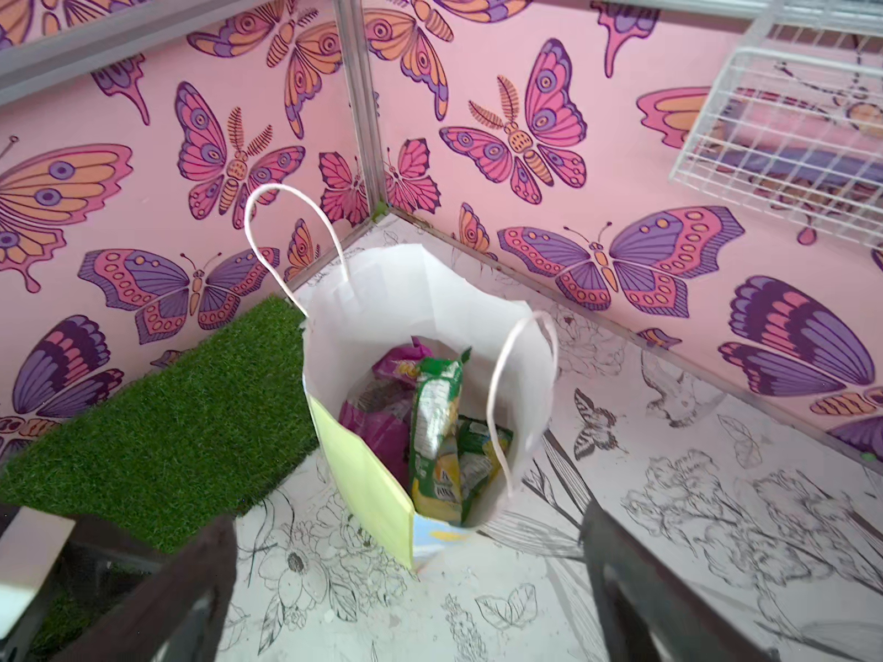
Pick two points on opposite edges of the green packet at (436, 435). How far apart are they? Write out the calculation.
True size ≈ 3.7 cm
Opposite edges: (410, 434), (455, 436)
Apparent size = √((455 − 410)² + (436 − 434)²) = 45 px
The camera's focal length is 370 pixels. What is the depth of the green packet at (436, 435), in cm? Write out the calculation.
Depth = focal length × true size / apparent size = 370 × 3.7 / 45 = 30.4 cm
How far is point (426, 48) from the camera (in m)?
0.554
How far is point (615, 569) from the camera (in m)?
0.081
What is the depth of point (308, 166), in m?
0.675
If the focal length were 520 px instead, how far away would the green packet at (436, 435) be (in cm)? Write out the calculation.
Depth = focal length × true size / apparent size = 520 × 3.7 / 45 = 42.8 cm
